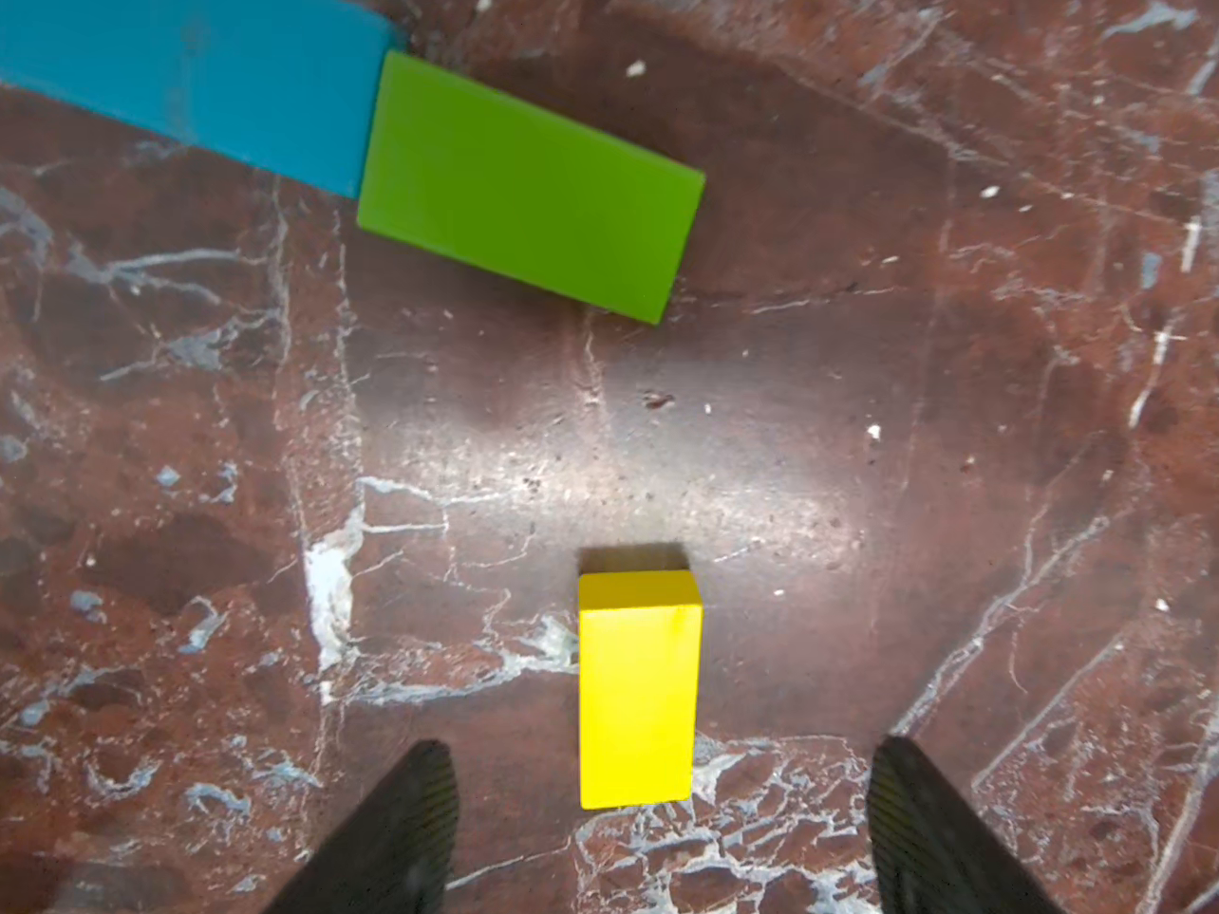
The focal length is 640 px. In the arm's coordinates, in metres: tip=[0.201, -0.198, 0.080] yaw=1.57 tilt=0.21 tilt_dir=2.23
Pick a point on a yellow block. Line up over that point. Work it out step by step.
Yellow block: at (637, 687)
Spot straight below the gripper: (616, 525)
Error right in the picture ≈ 0.003 m
Error up in the picture ≈ -0.036 m
Picture right, in the arm's axes = (cos(yaw), sin(yaw)) = (cos(1.57), sin(1.57)) = (0.001, 1.000)
Picture up, in the arm's axes = (-sin(yaw), cos(yaw)) = (-1.000, 0.001)
Move = error right * picture right + error up * picture up = 0.003 * (0.001, 1.000) + (-0.036) * (-1.000, 0.001) = (0.036, 0.003) m
New position = tip + move = (0.201, -0.198) + (0.036, 0.003) = (0.237, -0.195) m
Length of the move = sqrt(0.036^2 + 0.003^2) = 0.036 m
Lined up to begin with (within 0.02 m)? 0.036 >= 0.02, so no
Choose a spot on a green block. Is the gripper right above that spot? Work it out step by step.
Green block: at (528, 189)
Spot straight below the gripper: (616, 525)
Error right in the picture ≈ -0.016 m
Error up in the picture ≈ 0.076 m
Picture right, in the arm's axes = (cos(yaw), sin(yaw)) = (cos(1.57), sin(1.57)) = (0.001, 1.000)
Picture up, in the arm's axes = (-sin(yaw), cos(yaw)) = (-1.000, 0.001)
Move = error right * picture right + error up * picture up = -0.016 * (0.001, 1.000) + 0.076 * (-1.000, 0.001) = (-0.076, -0.016) m
New position = tip + move = (0.201, -0.198) + (-0.076, -0.016) = (0.125, -0.214) m
Length of the move = sqrt((-0.076)^2 + (-0.016)^2) = 0.078 m
Lined up (within 0.02 m)? 0.078 >= 0.02, so no
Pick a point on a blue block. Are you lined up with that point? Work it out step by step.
Blue block: at (167, 26)
Spot straight below the gripper: (616, 525)
Error right in the picture ≈ -0.073 m
Error up in the picture ≈ 0.101 m
Picture right, in the arm's axes = (cos(yaw), sin(yaw)) = (cos(1.57), sin(1.57)) = (0.001, 1.000)
Picture up, in the arm's axes = (-sin(yaw), cos(yaw)) = (-1.000, 0.001)
Move = error right * picture right + error up * picture up = -0.073 * (0.001, 1.000) + 0.101 * (-1.000, 0.001) = (-0.101, -0.073) m
New position = tip + move = (0.201, -0.198) + (-0.101, -0.073) = (0.100, -0.271) m
Length of the move = sqrt((-0.101)^2 + (-0.073)^2) = 0.125 m
Lined up (within 0.02 m)? 0.125 >= 0.02, so no
